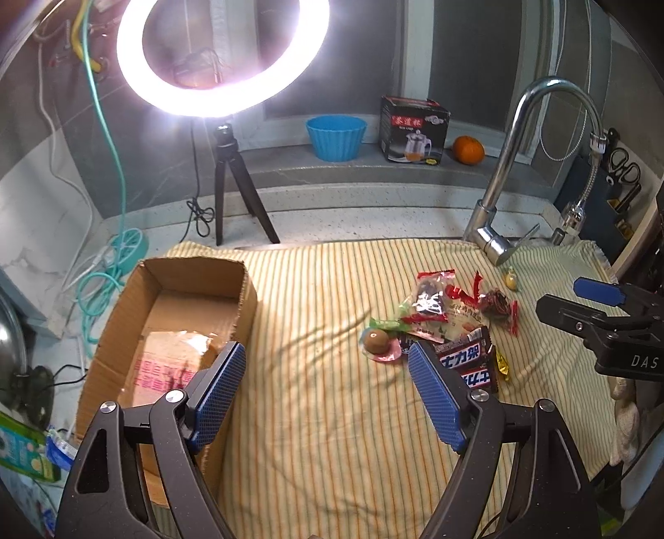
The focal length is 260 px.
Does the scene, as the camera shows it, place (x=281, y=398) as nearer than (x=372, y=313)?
Yes

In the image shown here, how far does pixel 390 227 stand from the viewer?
0.443 metres

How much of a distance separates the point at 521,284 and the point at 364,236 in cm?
27.6

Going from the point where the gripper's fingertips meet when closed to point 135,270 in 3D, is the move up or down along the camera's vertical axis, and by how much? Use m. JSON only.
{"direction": "up", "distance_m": 0.041}

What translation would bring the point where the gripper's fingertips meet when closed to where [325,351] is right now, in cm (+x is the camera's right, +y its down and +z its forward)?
(-0.2, 4.5, 13.2)

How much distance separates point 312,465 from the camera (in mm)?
189

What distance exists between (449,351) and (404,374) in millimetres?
53

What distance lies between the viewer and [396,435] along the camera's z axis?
205 millimetres

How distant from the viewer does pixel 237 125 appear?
44.3cm

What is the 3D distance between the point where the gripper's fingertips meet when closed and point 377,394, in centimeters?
14.3

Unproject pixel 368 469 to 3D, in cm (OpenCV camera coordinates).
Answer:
(3.9, 18.0, 18.5)

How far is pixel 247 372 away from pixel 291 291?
115 mm

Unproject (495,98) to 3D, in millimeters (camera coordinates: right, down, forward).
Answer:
(432, -457, 427)

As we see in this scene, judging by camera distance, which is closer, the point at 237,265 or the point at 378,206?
the point at 237,265

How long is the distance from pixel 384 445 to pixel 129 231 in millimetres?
587

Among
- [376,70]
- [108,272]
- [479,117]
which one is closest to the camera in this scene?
[108,272]

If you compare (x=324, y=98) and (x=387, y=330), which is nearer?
(x=387, y=330)

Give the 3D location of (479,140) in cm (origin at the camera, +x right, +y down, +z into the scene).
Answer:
(38.6, -34.4, 49.6)

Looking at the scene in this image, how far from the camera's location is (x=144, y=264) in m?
0.273

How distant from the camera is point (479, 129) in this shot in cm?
49.5

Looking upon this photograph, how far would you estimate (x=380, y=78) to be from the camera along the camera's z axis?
40.6cm

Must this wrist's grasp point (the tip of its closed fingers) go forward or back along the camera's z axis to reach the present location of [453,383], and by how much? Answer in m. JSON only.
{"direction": "back", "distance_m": 0.054}

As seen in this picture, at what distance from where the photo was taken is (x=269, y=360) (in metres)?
0.255

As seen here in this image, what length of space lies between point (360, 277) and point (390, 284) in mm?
40

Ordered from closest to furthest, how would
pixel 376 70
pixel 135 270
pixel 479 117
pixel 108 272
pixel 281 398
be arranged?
pixel 281 398
pixel 135 270
pixel 108 272
pixel 376 70
pixel 479 117

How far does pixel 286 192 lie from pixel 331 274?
20.5 cm

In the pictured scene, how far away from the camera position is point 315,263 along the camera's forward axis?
0.348 m
